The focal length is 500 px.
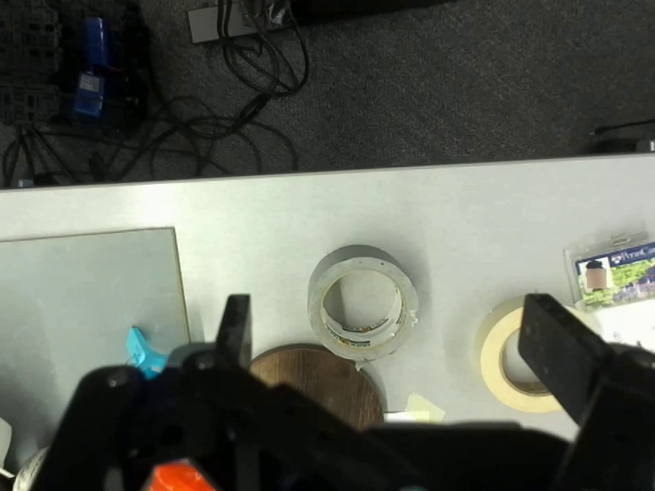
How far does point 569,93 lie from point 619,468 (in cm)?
137.0

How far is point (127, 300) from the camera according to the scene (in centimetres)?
51.8

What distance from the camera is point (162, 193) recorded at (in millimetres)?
499

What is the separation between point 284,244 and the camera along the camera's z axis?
0.513 metres

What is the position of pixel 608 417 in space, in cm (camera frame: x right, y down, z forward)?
(4.9, 3.1, 9.3)

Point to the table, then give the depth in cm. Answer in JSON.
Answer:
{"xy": [251, 266], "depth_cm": 51.7}

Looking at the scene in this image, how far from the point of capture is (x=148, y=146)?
49.52 inches

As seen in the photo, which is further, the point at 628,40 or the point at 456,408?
the point at 628,40

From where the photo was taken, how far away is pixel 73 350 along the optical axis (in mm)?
529

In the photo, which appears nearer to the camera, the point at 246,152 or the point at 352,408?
the point at 352,408

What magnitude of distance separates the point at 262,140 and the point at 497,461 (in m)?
1.233

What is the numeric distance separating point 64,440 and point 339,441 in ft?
0.162

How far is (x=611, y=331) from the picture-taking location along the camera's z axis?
533 millimetres

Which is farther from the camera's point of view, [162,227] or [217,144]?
[217,144]

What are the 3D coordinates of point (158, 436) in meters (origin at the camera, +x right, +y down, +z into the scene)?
(-0.038, 0.043, 0.110)

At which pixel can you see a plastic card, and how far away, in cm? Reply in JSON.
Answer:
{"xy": [630, 269], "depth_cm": 51.2}

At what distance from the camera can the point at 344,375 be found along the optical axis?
531 millimetres

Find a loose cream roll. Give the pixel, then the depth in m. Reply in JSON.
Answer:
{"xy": [492, 362], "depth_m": 0.516}

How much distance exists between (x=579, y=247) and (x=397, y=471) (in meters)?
0.501

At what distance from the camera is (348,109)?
1260 millimetres

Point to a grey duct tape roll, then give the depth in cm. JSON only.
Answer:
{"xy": [408, 307], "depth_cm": 47.6}
